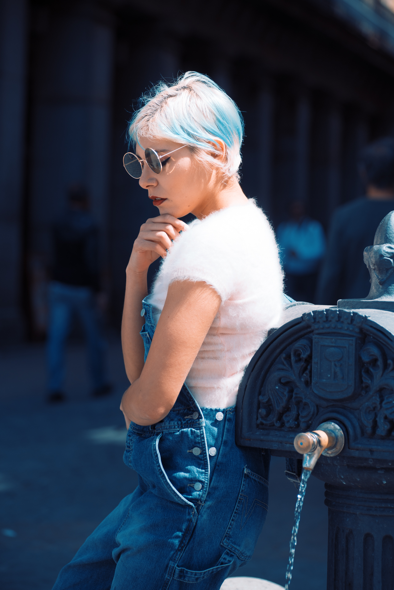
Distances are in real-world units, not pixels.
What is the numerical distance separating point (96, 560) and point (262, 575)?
1663 mm

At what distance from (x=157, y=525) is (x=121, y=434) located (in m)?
4.21

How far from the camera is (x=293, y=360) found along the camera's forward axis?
6.18 feet

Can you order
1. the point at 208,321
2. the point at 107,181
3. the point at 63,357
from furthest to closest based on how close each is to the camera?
the point at 107,181 > the point at 63,357 > the point at 208,321

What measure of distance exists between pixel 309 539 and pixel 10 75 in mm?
9073

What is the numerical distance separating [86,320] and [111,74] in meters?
6.53

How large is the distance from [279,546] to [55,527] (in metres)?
1.21

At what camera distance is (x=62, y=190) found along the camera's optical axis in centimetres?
1229

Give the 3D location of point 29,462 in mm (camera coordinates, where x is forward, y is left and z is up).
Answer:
(5211, 1159, -1160)

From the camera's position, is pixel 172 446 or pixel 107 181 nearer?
pixel 172 446

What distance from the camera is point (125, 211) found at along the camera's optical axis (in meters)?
14.0

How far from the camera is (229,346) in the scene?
6.37ft

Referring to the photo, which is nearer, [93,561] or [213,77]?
[93,561]

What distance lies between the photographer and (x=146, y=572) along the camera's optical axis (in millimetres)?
1840

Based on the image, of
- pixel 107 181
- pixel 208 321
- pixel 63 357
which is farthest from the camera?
pixel 107 181

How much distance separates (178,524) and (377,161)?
9.24 ft

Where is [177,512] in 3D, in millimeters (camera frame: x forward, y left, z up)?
(1845, 48, -533)

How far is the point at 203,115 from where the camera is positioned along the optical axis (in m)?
1.90

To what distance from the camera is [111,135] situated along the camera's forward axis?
1400 cm

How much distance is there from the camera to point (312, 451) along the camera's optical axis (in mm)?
1796

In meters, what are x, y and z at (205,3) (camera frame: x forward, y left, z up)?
(14.47, -0.17, 5.61)

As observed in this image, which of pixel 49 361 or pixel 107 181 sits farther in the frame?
pixel 107 181

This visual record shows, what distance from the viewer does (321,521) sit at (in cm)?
426
